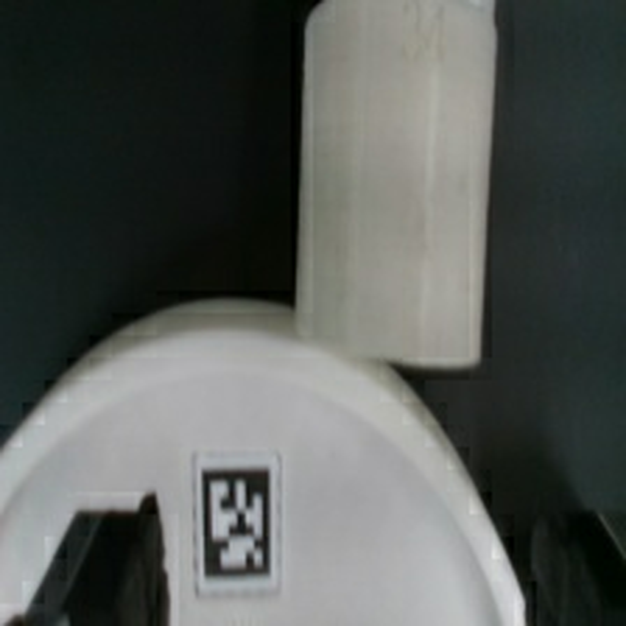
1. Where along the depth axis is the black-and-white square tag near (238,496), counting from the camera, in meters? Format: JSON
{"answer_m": 0.129}
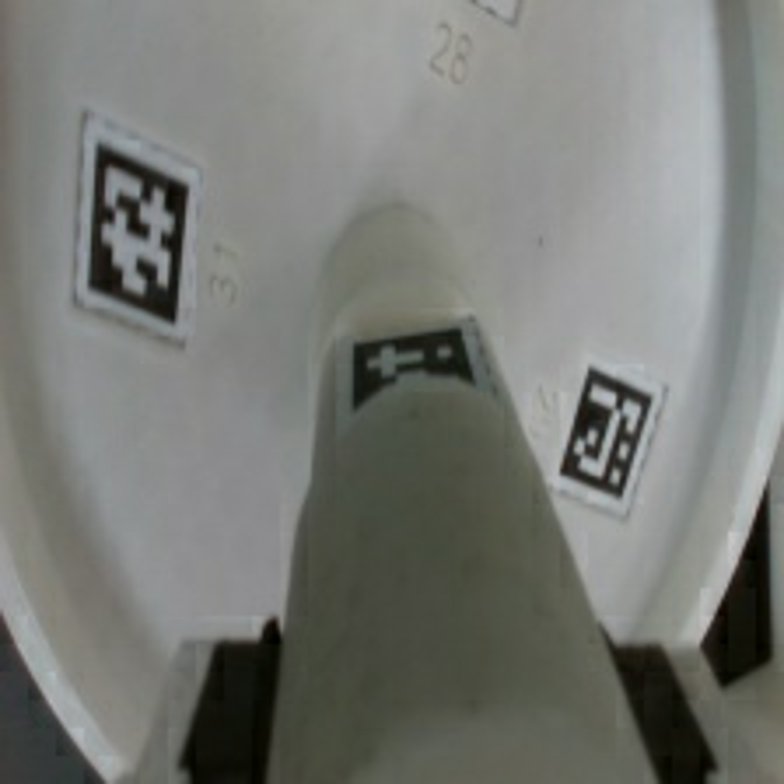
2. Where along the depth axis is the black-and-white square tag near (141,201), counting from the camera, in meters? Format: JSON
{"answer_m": 0.126}
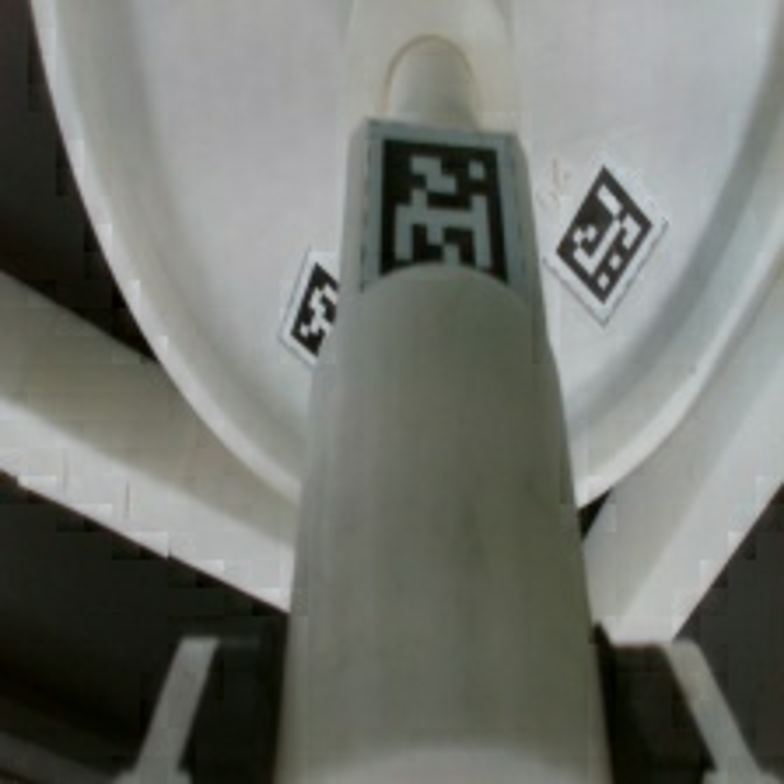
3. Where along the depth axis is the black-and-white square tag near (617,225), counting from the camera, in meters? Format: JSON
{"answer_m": 0.169}
